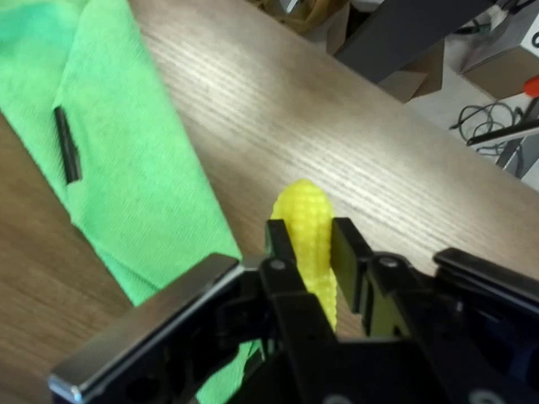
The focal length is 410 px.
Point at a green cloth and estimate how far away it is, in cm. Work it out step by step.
Position in the image: (54, 52)
Edge pixels: (35, 160), (158, 76)
Size in pixels = √((158 − 35)² + (160 − 76)²) = 149 px
Real size ≈ 10.1 cm
Distance from the camera = focal length × real size ÷ size in pixels = 410 × 10.1 ÷ 149 = 27.8 cm
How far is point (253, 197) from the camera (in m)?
0.31
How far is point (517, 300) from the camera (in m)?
0.11
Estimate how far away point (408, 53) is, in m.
0.59
